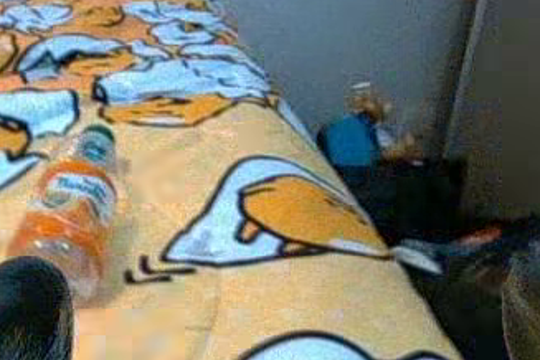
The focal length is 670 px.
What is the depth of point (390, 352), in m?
0.377
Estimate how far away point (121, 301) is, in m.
0.380
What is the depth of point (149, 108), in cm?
64.9
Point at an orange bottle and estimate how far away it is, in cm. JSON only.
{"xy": [63, 230], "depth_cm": 37.2}
